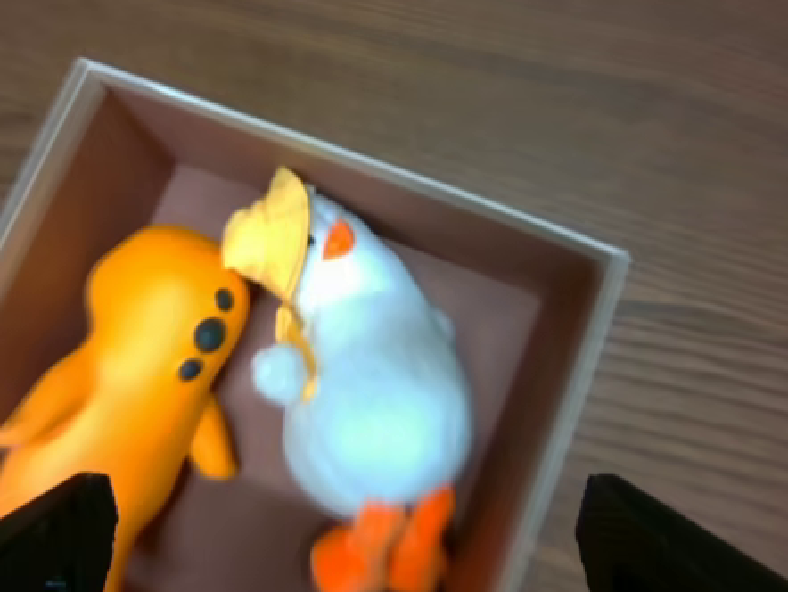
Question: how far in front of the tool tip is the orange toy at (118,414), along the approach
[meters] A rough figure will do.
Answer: I'd say 0.10 meters.

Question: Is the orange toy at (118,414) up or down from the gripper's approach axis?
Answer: It's down.

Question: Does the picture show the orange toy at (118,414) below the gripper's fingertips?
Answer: No.

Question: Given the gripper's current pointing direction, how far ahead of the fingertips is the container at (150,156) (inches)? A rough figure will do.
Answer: Close to 7 inches.

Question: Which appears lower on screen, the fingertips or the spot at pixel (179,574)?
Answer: In the photo, the spot at pixel (179,574) appears lower than the fingertips.

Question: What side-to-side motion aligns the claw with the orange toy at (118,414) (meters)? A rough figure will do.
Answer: 0.08 meters left, approximately.

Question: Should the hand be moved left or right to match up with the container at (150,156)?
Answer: Confirmed: left.

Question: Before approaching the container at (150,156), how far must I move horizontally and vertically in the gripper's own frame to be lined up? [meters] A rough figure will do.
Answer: Shift 0.08 meters left and 0.02 meters up.

